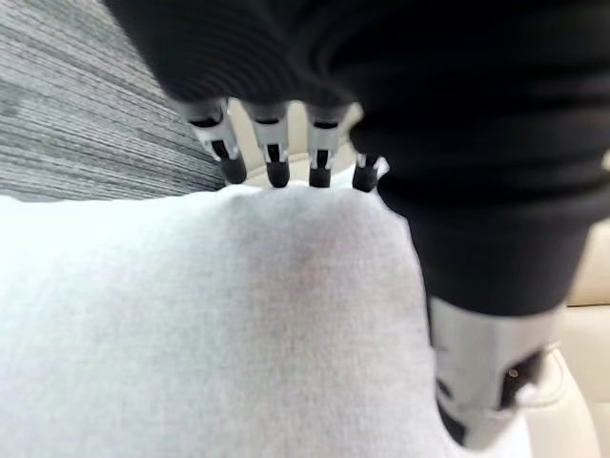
Estimate depth: the spot at (472, 323).
A: 0.038 m B: 0.062 m
Answer:
B
How far away does the cushion @ (191, 323) sit from the point where this was shot?
A: 0.057 m B: 0.028 m C: 0.115 m D: 0.231 m
Answer:
C
Camera-to-spot at (437, 238) range?
A: 0.036 m B: 0.088 m C: 0.023 m D: 0.056 m
Answer:
D
Tell me the distance between the spot at (437, 238) and the cushion @ (191, 323).
A: 0.100 m B: 0.050 m
Answer:
A
Please give distance of the spot at (140, 255) from the spot at (353, 209).
A: 0.097 m B: 0.026 m C: 0.040 m D: 0.062 m
Answer:
A
What depth does the camera see the spot at (140, 255) at?
A: 0.225 m B: 0.123 m
Answer:
B
Camera-to-spot at (427, 351) range?
A: 0.158 m B: 0.110 m
Answer:
B
